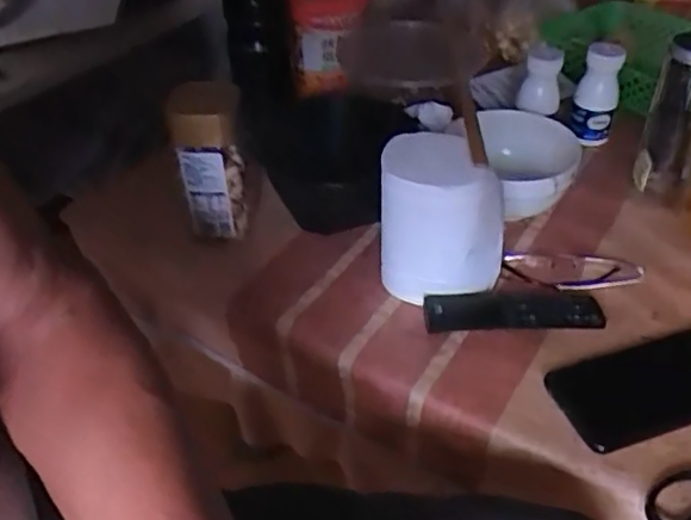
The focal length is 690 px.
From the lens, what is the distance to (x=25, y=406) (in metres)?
0.337

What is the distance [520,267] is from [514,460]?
0.190 metres

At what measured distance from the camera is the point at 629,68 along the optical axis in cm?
79.4

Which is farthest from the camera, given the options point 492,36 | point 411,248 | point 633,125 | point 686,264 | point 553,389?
point 492,36

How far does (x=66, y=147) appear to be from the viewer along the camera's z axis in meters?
0.954

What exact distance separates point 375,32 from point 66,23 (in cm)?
36.2

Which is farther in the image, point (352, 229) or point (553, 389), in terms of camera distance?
point (352, 229)

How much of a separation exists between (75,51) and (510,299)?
2.411 ft

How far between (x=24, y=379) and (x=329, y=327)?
0.296 metres

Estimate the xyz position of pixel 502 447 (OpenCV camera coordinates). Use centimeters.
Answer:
(11.7, 14.0, 51.4)

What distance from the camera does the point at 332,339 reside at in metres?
0.580

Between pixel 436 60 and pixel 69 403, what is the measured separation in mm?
628

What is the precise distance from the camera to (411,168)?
544 millimetres

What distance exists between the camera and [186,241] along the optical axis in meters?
0.673

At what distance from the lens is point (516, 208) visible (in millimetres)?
668

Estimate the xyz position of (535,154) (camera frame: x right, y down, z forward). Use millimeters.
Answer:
(195, -108, 710)

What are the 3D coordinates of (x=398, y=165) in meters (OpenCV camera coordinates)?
(0.042, -0.075, 0.549)

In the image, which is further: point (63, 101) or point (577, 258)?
point (63, 101)

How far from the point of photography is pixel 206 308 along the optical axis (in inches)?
25.80

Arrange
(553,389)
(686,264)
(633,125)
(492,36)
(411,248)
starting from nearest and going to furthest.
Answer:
(553,389)
(411,248)
(686,264)
(633,125)
(492,36)

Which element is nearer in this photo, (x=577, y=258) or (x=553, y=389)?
(x=553, y=389)

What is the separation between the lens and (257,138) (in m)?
0.715

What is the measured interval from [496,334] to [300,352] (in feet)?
0.545
